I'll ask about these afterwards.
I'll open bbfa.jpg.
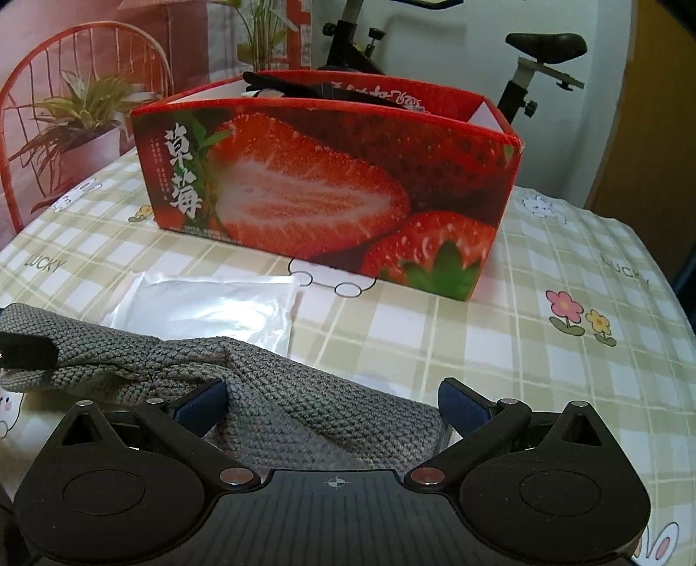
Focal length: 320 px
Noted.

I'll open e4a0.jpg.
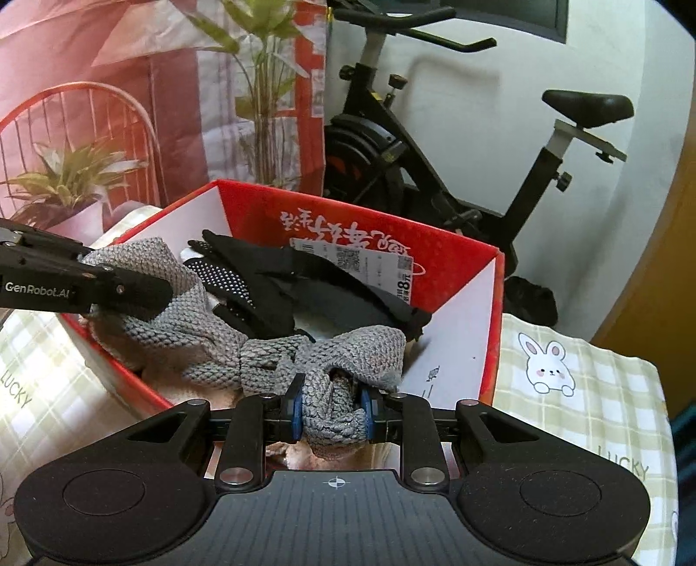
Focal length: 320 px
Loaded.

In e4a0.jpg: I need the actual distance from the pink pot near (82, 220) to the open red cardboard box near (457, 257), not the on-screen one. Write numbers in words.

Sixty-three centimetres

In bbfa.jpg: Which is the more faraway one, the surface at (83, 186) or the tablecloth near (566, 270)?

The surface at (83, 186)

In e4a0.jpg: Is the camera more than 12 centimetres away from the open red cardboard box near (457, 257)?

Yes

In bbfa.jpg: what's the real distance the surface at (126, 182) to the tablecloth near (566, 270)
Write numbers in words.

Fifty-eight centimetres

